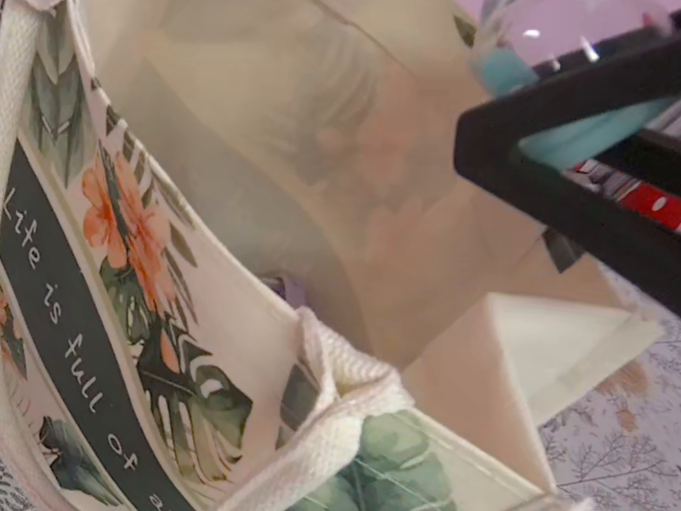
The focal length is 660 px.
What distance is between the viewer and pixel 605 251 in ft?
0.596

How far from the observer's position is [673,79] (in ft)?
0.549

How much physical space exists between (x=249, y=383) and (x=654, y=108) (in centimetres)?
10.5

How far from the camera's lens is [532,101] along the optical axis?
0.584 ft

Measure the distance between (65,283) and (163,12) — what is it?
0.114 metres

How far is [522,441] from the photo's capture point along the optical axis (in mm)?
195

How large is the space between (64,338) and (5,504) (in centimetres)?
14.3

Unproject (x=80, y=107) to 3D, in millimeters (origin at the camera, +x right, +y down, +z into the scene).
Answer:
(-81, -45, 207)

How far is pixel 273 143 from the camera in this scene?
30.9cm

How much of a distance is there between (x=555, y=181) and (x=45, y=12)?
156mm

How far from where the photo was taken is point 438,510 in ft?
0.655

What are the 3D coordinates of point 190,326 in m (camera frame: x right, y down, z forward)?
(-0.044, 0.019, 0.197)

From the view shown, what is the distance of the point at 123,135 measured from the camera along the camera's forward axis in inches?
7.56

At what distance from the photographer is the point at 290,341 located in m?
0.178

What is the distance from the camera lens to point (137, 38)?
0.942 ft

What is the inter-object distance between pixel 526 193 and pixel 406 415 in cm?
5.6

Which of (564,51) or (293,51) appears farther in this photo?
(293,51)

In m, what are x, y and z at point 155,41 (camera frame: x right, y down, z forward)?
(-0.079, -0.086, 0.290)
